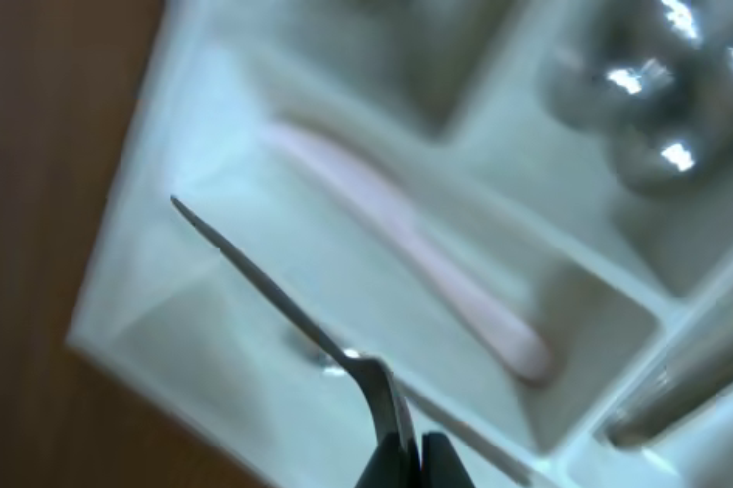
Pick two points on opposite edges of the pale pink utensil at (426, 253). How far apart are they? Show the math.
Real size ≈ 17.3 cm
Endpoints: (288, 123), (551, 372)
Apparent size = √((551 - 288)² + (372 - 123)²) = 362 px
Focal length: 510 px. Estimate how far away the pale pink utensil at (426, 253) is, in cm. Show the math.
Depth = focal length · real size / apparent size = 510 · 17.3 / 362 = 24.4 cm
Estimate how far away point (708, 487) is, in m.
0.23
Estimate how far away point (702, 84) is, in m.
0.19
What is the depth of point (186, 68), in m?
0.20
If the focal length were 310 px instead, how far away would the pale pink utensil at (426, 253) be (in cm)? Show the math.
Depth = focal length · real size / apparent size = 310 · 17.3 / 362 = 14.8 cm
